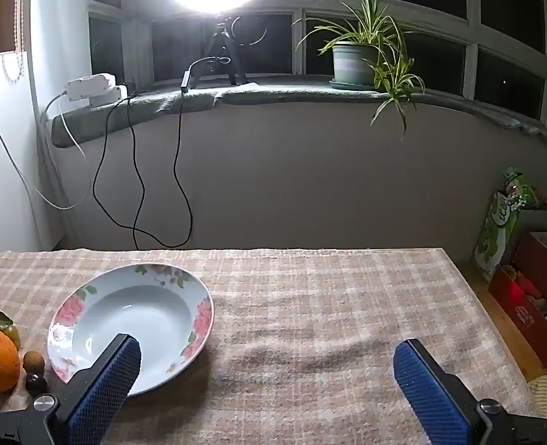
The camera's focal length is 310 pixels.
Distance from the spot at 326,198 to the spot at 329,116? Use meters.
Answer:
0.187 m
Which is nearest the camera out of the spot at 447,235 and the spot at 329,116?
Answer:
the spot at 329,116
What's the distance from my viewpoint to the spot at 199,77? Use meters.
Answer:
0.645 m
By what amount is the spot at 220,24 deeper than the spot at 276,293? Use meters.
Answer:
0.281 m
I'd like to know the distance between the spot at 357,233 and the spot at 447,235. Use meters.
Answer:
0.273 m
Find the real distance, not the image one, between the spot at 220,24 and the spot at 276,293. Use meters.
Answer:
0.641 m
